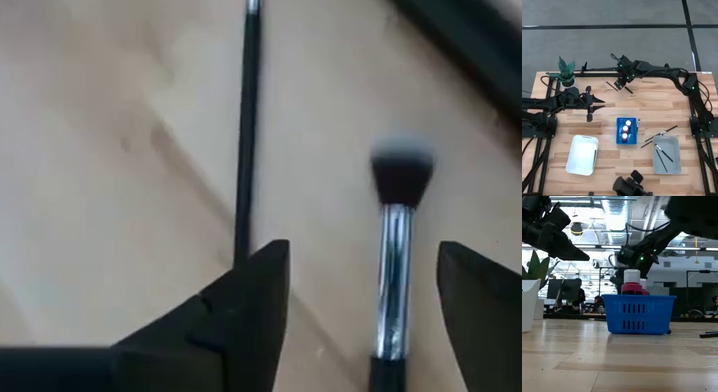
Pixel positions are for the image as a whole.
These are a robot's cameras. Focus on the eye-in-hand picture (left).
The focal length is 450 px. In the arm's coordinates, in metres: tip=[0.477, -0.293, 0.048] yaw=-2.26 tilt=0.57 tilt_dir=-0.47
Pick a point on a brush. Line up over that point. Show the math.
Brush: pixel (395, 256)
Where the gripper would land: (373, 263)
Gap right in the image: about 0.008 m
Gap up in the image: about 0.003 m
Image right, in the arm's axes = (cos(yaw), sin(yaw)) = (cos(-2.26), sin(-2.26)) = (-0.636, -0.772)
Image up, in the arm's axes = (-sin(yaw), cos(yaw)) = (0.772, -0.636)
Move = gap right * image right + gap up * image up = 0.008 * (-0.636, -0.772) + 0.003 * (0.772, -0.636) = (-0.003, -0.008) m
New position = tip + move = (0.477, -0.293) + (-0.003, -0.008) = (0.474, -0.301) m
Distance to move = sqrt((-0.003)^2 + (-0.008)^2) = 0.009 m
Already lined up (within 0.02 m)? 0.009 < 0.02, so yes
